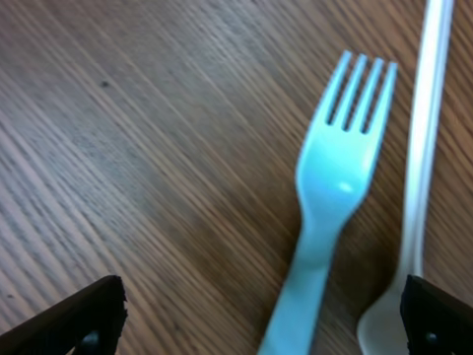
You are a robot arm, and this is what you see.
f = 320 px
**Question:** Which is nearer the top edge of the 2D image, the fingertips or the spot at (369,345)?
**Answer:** The fingertips are nearer the top of the 2D image than the spot at (369,345).

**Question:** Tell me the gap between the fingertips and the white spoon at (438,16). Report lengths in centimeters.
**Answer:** Estimated at 10.8 centimeters.

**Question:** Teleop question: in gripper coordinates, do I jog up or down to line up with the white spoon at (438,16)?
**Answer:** Shift up.

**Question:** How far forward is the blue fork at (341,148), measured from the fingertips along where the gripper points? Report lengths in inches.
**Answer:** About 1.4 inches along the axis.

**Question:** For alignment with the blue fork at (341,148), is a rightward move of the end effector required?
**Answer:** yes

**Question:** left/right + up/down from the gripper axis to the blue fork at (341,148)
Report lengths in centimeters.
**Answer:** You'd move 2.8 centimeters right and 3.2 centimeters up.

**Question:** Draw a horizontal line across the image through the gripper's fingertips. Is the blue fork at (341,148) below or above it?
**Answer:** In the image, the blue fork at (341,148) is above the gripper's fingertips.

